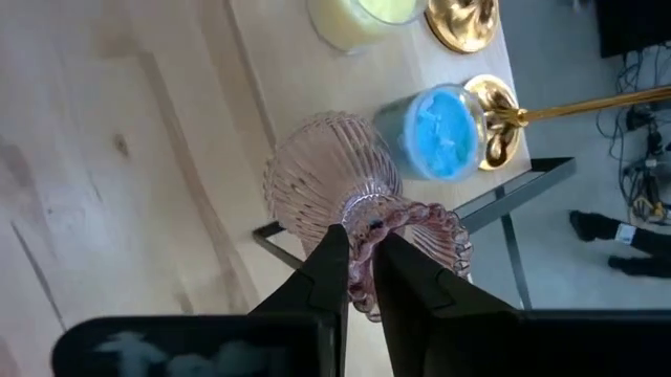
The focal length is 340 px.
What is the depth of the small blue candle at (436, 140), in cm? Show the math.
True size ≈ 4.9 cm
Endpoints: (419, 94), (451, 180)
Size in pixels = sqrt((451 - 419)^2 + (180 - 94)^2) = 92 px
Distance = focal length * true size / size in pixels = 340 * 4.9 / 92 = 18.1 cm
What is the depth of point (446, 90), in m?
0.182
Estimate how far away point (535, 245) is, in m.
1.868
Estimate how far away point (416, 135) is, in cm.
17.7
